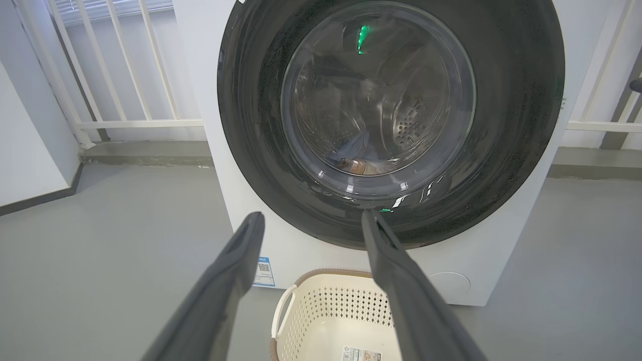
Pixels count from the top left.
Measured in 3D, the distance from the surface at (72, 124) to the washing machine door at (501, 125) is 169.6 centimeters.
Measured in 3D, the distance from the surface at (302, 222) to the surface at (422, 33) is 34.6 centimeters.
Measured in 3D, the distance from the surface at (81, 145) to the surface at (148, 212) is 72.4 centimeters.
